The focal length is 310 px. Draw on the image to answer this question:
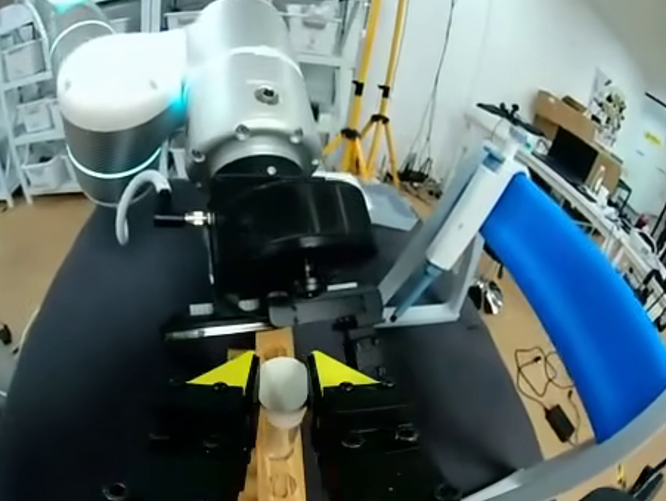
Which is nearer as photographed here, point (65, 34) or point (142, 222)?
point (65, 34)

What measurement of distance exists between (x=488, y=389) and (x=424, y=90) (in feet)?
8.043

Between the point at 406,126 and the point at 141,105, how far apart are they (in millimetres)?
2558

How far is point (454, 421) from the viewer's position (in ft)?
1.066

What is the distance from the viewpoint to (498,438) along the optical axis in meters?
0.308

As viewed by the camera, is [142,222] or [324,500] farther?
[142,222]

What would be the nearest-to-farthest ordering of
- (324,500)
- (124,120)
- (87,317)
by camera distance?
(124,120) → (324,500) → (87,317)

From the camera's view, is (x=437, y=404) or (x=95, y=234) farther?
(x=95, y=234)

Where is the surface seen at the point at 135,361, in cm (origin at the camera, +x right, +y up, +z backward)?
(-23.3, -13.8, -30.3)

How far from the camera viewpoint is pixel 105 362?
0.288 metres

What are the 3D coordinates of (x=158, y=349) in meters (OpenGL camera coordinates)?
(-0.209, -0.125, -0.326)

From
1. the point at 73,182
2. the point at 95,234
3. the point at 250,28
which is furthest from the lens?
the point at 73,182

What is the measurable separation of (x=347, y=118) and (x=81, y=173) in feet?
5.510

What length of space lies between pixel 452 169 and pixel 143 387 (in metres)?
2.898

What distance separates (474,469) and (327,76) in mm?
2339

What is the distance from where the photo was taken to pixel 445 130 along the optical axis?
2.526 meters

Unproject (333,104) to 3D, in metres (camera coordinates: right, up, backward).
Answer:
(0.027, 1.083, -2.146)

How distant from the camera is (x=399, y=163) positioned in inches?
104.21

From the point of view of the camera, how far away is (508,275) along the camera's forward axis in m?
1.899

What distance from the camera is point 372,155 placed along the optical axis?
2.038 meters

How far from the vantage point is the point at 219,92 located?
0.171m

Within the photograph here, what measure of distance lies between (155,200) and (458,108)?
263.8 centimetres

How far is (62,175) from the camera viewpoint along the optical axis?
1.514 metres
